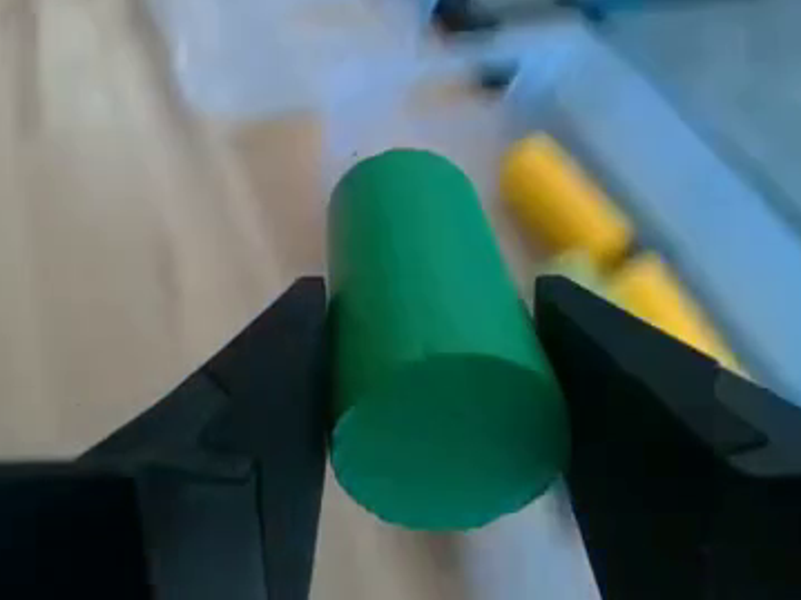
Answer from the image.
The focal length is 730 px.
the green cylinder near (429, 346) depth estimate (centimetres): 8
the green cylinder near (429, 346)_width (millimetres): 24
